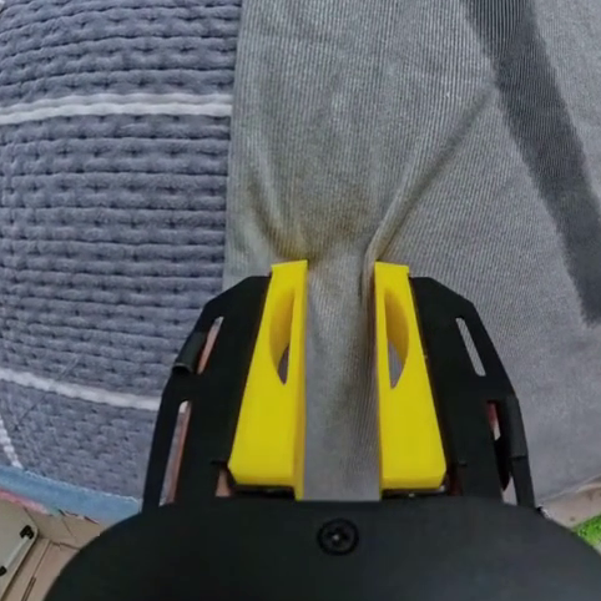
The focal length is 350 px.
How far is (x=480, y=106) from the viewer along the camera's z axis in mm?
171

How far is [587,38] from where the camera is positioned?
15.0 cm

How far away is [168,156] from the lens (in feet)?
0.584

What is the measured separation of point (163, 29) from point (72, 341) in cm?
20.4

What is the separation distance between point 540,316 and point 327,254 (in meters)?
0.168

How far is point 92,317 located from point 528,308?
299 mm

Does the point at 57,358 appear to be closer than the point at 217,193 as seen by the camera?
No

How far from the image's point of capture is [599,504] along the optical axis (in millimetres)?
1151

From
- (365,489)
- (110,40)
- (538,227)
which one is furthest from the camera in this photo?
(365,489)

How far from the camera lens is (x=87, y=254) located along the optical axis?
0.193 m

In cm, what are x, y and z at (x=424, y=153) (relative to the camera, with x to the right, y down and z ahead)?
(7.0, -8.4, 18.1)

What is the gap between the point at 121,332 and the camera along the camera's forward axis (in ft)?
0.701

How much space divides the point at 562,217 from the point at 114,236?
0.296m

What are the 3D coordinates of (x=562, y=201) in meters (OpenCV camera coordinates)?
(0.182, -0.066, 0.193)

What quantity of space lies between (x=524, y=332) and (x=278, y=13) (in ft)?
0.871

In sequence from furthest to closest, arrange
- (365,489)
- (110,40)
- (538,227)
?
(365,489) → (538,227) → (110,40)

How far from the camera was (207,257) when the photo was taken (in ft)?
0.652

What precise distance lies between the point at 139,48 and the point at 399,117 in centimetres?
15.6

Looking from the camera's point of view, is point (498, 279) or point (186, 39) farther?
point (498, 279)

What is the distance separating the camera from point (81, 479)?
258 millimetres

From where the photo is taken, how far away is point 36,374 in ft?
0.736

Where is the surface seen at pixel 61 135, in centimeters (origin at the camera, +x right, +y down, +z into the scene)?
(-14.6, -9.3, 16.9)

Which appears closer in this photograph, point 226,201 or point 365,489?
point 226,201
